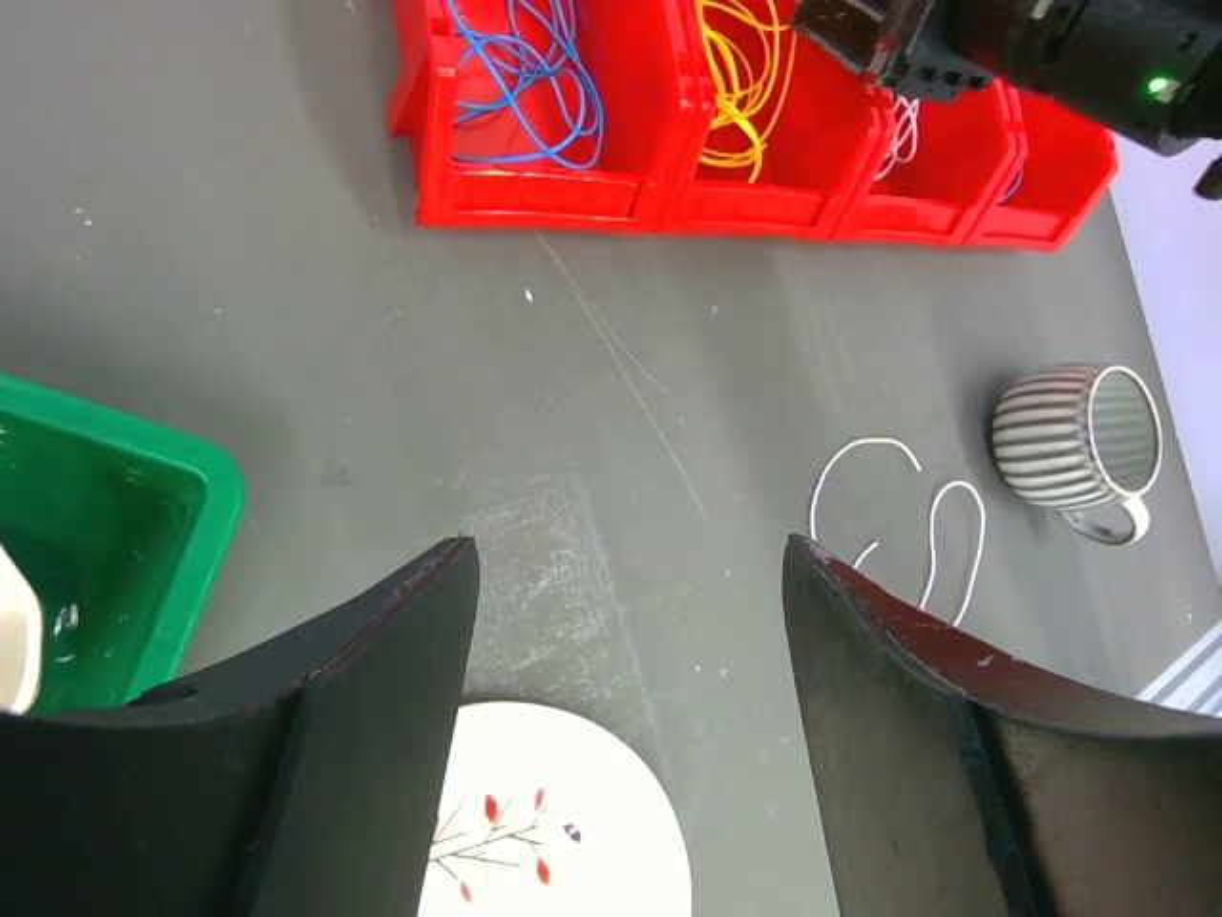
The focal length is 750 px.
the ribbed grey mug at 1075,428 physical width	11 centimetres
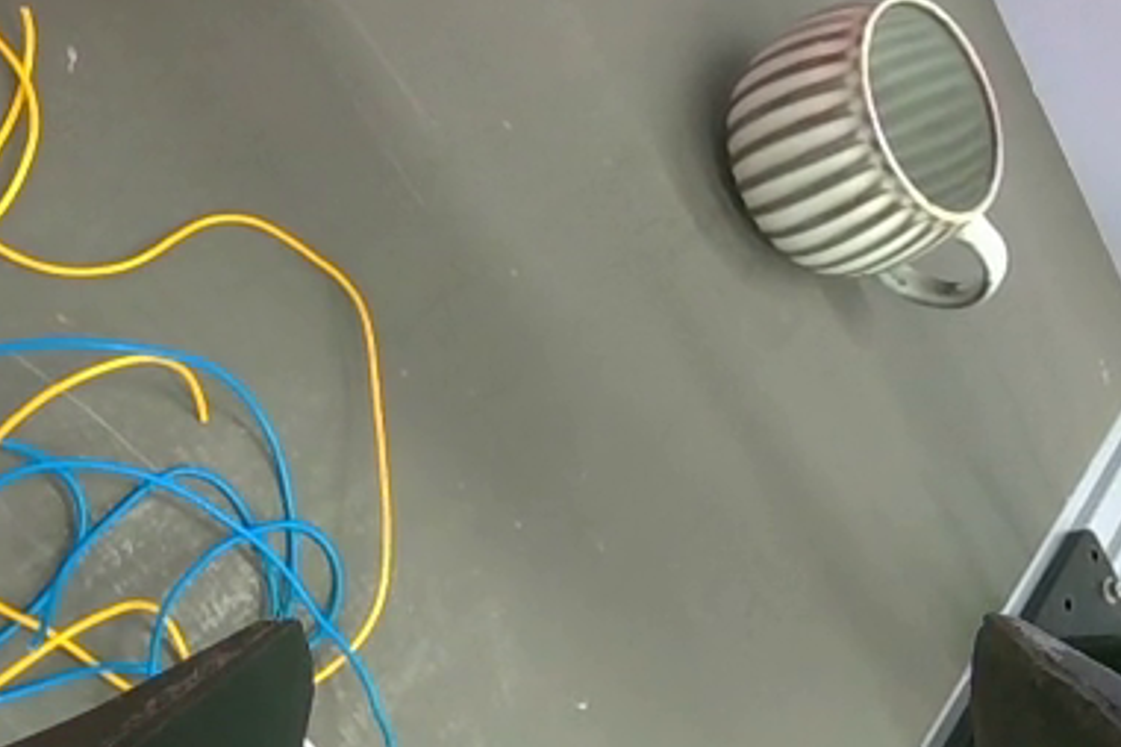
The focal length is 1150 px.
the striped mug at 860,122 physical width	11 centimetres
